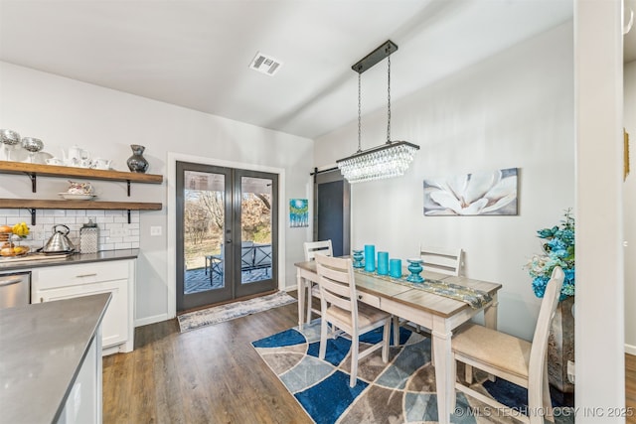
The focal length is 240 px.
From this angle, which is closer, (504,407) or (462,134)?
(504,407)

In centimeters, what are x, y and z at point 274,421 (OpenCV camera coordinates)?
(-28, 137, 155)

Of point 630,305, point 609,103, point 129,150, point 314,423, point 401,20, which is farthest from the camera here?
point 129,150

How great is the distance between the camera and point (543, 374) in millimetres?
1381

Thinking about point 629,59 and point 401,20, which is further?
point 629,59

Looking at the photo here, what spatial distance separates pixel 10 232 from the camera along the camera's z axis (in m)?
2.17

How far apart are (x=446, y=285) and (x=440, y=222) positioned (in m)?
0.89

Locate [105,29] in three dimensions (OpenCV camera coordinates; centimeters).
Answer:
(-166, -143, 185)

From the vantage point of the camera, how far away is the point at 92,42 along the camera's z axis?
1.99 metres

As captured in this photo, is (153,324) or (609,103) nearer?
(609,103)

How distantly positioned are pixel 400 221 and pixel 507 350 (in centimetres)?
172

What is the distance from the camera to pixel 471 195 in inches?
91.7

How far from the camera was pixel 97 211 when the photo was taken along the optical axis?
265 cm

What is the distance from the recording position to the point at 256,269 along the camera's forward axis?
392 centimetres

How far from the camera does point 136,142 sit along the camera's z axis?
2906mm

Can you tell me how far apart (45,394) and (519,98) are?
319cm

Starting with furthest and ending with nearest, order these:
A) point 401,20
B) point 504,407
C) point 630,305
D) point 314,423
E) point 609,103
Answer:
point 630,305, point 401,20, point 314,423, point 504,407, point 609,103

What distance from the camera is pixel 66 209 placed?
245 centimetres

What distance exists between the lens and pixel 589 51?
3.40 ft

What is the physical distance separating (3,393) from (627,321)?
395 cm

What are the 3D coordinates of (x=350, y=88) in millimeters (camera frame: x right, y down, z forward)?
(378, -1443, 2771)

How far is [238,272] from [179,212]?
48.0 inches

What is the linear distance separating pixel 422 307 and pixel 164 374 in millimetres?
2161
